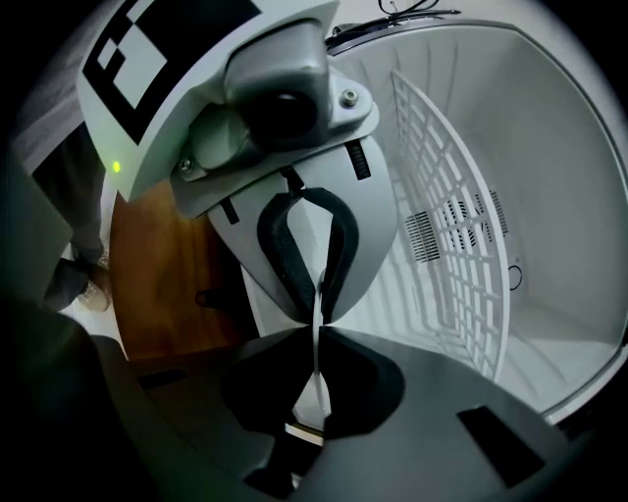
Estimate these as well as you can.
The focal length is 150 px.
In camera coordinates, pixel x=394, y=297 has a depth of two hundred fifty millimetres.
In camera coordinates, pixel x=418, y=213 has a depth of two hundred thirty-six millimetres.
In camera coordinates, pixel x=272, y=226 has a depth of one hundred millimetres.
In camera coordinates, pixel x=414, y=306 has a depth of two hundred thirty-seven millimetres.
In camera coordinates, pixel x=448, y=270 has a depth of two hundred fifteen millimetres.
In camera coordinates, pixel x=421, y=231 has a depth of two hundred thirty-five millimetres.
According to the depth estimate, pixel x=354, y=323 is two hundred sixty-nine millimetres from the camera.
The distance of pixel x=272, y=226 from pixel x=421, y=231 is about two hundred sixty millimetres.
